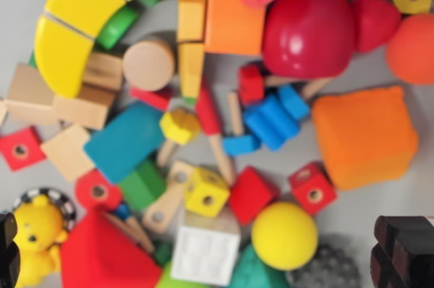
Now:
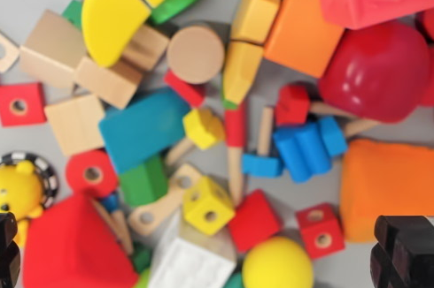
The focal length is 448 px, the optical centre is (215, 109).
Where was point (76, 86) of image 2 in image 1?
[61, 120]
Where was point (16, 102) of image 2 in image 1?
[17, 148]
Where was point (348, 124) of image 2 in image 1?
[305, 86]
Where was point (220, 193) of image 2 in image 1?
[212, 178]
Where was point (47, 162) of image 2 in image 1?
[59, 191]
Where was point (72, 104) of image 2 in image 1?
[61, 137]
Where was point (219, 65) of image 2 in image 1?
[171, 69]
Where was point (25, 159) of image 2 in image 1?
[39, 194]
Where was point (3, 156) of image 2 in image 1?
[21, 196]
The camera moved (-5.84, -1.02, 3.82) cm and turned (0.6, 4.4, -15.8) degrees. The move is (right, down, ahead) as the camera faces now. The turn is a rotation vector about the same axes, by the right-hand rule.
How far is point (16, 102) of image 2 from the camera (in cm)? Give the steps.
In image 1: (17, 148)
Lens distortion: small
Without the rotation = (17, 148) rotated by (-0.6, -4.4, 15.8) degrees = (-29, 92)
Shift in x = -29 - 16 = -45 px
Pixels from centre = -29 - 215 = -244 px
Depth = (focal length * move right - pixels from centre * move ahead) / shift = (448 * (-5.84) - (-244) * 3.82) / (-45) = (-2616.32 - (-932.08)) / (-45) = -1684.24 / (-45) = 37.4 cm
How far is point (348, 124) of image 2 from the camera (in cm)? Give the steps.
In image 1: (305, 86)
Lens distortion: small
Without the rotation = (305, 86) rotated by (-0.6, -4.4, 15.8) degrees = (272, 111)
Shift in x = 272 - 348 = -76 px
Pixels from centre = 272 - 215 = 57 px
Depth = (focal length * move right - pixels from centre * move ahead) / shift = (448 * (-5.84) - 57 * 3.82) / (-76) = (-2616.32 - 217.74) / (-76) = -2834.06 / (-76) = 37.3 cm
